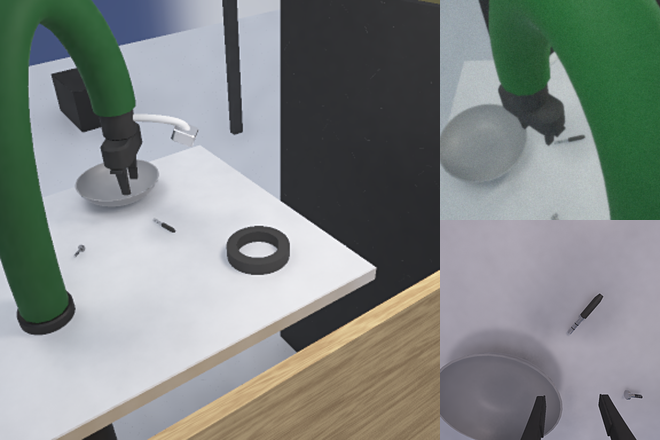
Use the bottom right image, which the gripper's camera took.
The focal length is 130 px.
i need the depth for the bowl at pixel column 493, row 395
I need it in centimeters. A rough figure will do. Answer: 24
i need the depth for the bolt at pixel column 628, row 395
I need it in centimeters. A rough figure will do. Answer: 21
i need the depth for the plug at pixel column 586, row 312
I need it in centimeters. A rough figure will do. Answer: 17
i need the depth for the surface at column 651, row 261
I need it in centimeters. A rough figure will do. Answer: 15
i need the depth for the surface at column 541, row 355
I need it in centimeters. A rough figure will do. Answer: 21
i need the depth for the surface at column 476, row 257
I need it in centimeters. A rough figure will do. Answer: 16
